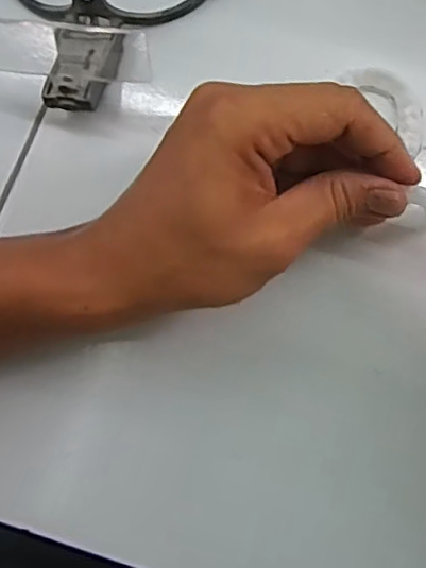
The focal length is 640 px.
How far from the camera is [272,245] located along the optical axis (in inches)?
10.21

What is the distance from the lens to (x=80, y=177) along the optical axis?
0.34m

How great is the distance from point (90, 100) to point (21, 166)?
0.05 m

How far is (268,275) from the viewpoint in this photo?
10.67 inches

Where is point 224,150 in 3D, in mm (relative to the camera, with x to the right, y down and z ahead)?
(5, -53, 244)

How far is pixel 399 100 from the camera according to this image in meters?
0.31

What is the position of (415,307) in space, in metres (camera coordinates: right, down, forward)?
(0.101, 0.011, 0.313)

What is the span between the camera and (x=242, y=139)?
24.2cm

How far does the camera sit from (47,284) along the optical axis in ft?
0.89

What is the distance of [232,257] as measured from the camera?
25.6 centimetres

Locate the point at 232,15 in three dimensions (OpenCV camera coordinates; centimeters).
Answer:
(1.0, -15.0, 33.9)

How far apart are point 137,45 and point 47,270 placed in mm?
141

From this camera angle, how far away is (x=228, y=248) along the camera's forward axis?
0.832 ft

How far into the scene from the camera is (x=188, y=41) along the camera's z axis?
339mm
